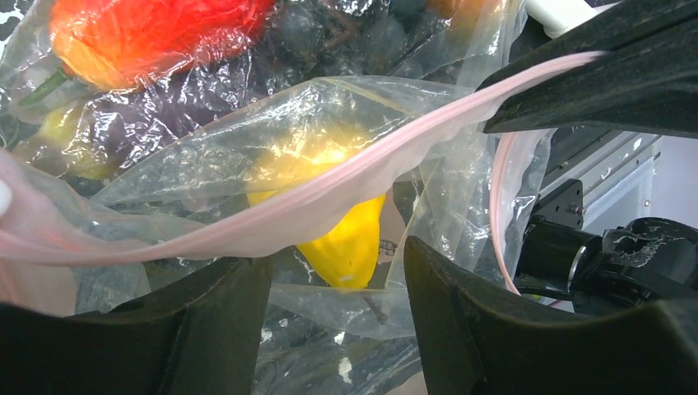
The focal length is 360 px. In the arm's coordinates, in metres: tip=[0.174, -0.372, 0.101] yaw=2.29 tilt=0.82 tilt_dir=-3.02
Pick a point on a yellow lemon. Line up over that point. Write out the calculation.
Yellow lemon: at (346, 238)
Where the gripper would land: (323, 235)
Gap right in the image: about 0.010 m
Gap up in the image: about -0.002 m
Image right, in the arm's axes = (cos(yaw), sin(yaw)) = (cos(2.29), sin(2.29)) = (-0.659, 0.752)
Image up, in the arm's axes = (-sin(yaw), cos(yaw)) = (-0.752, -0.659)
Move = gap right * image right + gap up * image up = 0.010 * (-0.659, 0.752) + (-0.002) * (-0.752, -0.659) = (-0.005, 0.009) m
Goal = tip + move = (0.174, -0.372) + (-0.005, 0.009) = (0.169, -0.363) m
Distance to move = sqrt((-0.005)^2 + 0.009^2) = 0.010 m
Lined up before moving (within 0.02 m)? 0.010 < 0.02, so yes
